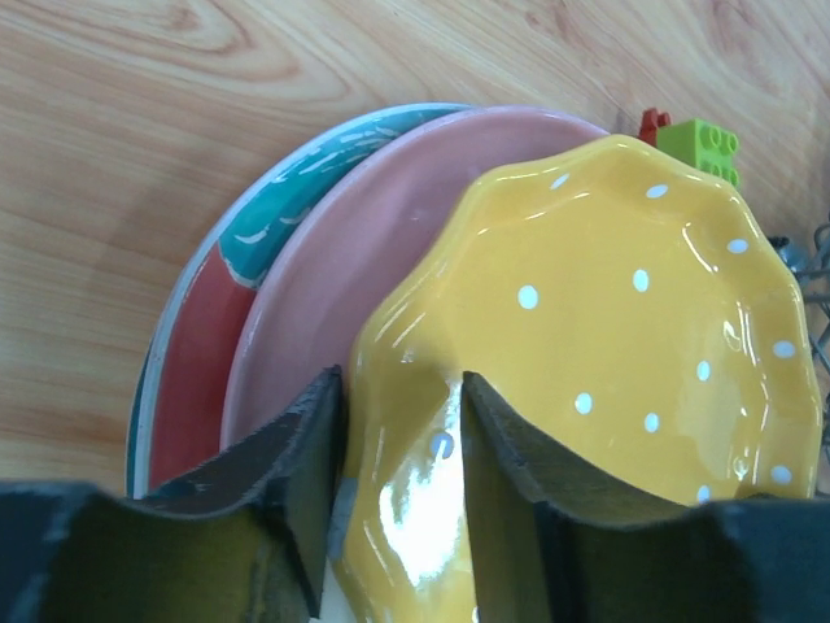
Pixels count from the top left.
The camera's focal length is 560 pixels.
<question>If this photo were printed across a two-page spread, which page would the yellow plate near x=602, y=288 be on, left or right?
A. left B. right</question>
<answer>B</answer>
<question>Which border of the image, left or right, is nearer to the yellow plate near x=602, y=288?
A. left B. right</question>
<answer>B</answer>
